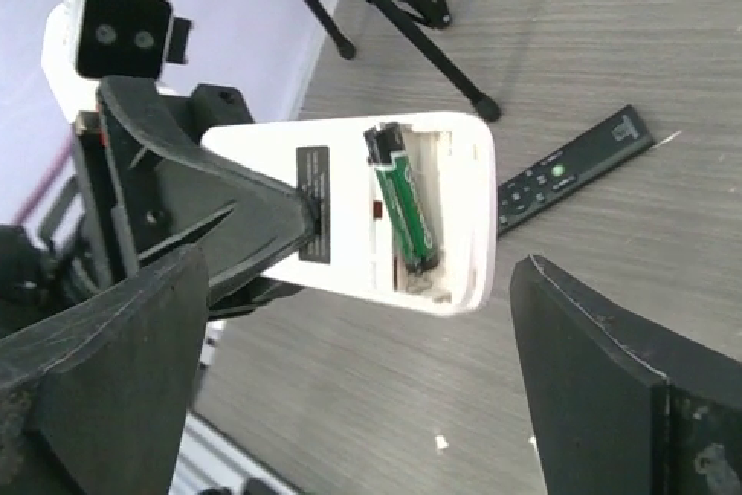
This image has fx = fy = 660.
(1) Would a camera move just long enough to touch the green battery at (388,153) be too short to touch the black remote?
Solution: Yes.
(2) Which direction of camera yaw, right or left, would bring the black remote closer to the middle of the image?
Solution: Right.
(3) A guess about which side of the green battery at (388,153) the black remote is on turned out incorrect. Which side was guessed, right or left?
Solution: Left.
